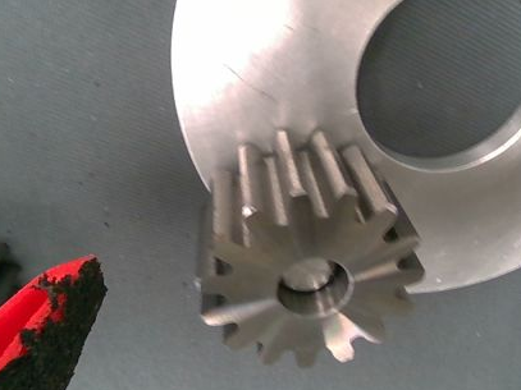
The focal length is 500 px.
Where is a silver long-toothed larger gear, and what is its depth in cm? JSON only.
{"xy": [309, 260], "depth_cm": 10.6}
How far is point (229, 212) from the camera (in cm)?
11.0
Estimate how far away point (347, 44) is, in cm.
11.8
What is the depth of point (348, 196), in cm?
10.1
